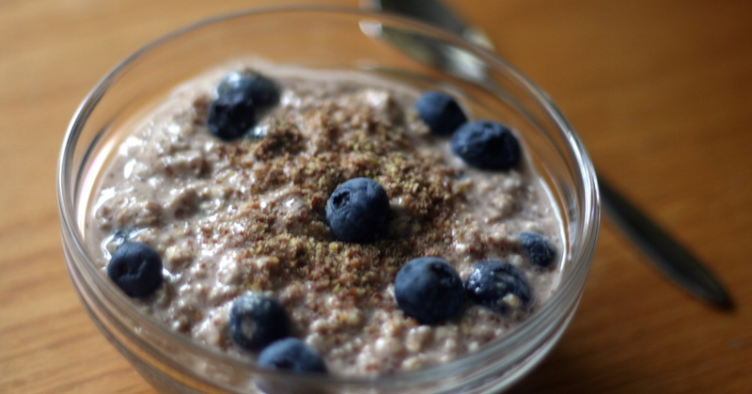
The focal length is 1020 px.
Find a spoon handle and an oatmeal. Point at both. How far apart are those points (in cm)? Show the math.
Spoon handle: pixel (663, 249), depth ≈ 26.6 cm
Oatmeal: pixel (290, 233), depth ≈ 21.8 cm
Gap in the image plane ≈ 9.3 cm
Depth gap = 26.6 − 21.8 = 4.8 cm
Distance = √(gap in the image plane² + depth gap²) = √(9.3² + 4.8²) = 10.5 cm
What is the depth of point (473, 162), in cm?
24.0
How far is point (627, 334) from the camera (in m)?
0.248
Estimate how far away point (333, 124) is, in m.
0.240
